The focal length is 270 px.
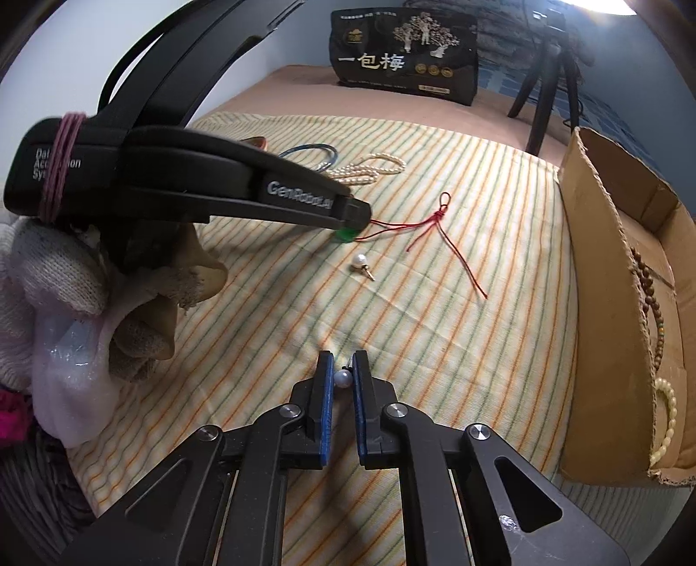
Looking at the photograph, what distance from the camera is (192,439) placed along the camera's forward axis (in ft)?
0.197

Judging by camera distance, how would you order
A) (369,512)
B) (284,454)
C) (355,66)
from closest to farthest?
1. (284,454)
2. (369,512)
3. (355,66)

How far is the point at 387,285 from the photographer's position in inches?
5.72

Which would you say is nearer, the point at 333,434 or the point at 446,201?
the point at 333,434

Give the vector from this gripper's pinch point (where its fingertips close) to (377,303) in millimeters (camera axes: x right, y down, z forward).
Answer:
(17, -29, 11)

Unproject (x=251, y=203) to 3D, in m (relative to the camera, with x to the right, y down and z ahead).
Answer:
(-0.023, -0.022, 0.064)

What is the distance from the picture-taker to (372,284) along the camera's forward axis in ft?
0.482

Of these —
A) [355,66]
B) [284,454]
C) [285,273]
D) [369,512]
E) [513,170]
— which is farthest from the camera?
[355,66]

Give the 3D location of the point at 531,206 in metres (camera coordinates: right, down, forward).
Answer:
(0.150, -0.066, 0.166)

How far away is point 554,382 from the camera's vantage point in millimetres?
101

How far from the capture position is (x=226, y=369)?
0.131 metres

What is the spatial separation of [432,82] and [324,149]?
0.751ft

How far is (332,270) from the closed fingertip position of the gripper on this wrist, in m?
0.055

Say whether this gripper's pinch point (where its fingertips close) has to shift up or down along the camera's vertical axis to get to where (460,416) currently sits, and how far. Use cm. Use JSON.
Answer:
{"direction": "down", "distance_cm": 2.1}

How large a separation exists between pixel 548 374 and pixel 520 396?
0.023 metres

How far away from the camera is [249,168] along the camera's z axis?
59 mm

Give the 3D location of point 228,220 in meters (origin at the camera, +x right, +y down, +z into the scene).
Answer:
(-0.091, -0.055, 0.195)

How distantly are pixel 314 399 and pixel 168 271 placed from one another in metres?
0.067

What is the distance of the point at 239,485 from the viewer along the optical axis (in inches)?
1.85

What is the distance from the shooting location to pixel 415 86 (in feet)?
1.011

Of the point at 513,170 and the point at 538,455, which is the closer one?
the point at 538,455

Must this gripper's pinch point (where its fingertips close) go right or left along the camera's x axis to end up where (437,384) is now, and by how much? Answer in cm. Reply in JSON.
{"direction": "right", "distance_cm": 4.3}

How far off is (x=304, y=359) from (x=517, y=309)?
0.389ft

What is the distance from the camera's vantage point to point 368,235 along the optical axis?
166 millimetres

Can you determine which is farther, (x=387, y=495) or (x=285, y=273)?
(x=285, y=273)

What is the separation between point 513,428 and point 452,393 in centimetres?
3.7

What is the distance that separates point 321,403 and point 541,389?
0.361ft
